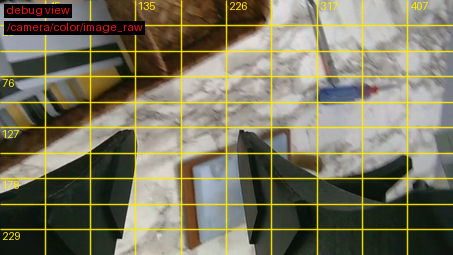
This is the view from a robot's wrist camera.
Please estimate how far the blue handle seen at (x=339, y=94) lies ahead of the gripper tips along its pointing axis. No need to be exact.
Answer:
0.19 m.
